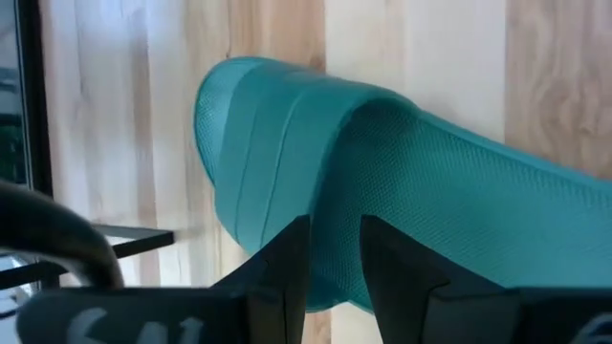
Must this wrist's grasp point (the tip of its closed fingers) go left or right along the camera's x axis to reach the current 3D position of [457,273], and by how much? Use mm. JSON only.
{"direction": "right", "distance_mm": 22}

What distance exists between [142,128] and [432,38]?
0.25 meters

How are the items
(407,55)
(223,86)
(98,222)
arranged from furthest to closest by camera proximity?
(98,222), (223,86), (407,55)

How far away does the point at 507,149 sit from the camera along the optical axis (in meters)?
0.11

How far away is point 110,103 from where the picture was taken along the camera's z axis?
30.6 cm

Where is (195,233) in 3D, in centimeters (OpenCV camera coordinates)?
(-9.1, 4.8, 25.0)

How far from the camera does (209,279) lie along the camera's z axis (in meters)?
0.24

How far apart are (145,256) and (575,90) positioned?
329 mm

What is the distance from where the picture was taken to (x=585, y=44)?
4.66 inches

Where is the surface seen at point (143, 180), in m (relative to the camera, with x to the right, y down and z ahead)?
(-0.151, 0.005, 0.284)

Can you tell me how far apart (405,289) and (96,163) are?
1.189ft

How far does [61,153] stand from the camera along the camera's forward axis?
0.37 m

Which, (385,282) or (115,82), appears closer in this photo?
(385,282)

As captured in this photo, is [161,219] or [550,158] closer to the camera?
[550,158]

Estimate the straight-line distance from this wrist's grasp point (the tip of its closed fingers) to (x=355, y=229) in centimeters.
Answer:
3.3

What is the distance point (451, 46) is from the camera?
143mm

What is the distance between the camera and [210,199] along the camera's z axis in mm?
237

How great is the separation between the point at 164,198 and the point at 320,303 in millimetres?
187

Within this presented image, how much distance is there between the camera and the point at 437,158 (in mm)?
125

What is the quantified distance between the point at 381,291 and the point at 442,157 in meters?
0.07

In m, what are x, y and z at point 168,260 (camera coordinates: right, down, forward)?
(-0.123, 0.076, 0.272)

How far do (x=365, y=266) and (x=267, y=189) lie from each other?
2.02 inches

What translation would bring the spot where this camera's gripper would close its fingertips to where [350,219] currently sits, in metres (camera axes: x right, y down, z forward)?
(0.009, 0.001, 0.031)

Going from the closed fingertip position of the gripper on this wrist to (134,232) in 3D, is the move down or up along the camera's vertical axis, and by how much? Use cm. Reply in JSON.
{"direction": "down", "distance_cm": 3.6}

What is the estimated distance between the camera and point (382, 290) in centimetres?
8.4

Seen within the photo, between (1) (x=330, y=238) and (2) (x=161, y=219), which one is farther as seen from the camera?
(2) (x=161, y=219)

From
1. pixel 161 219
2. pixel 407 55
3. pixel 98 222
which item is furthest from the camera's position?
pixel 98 222
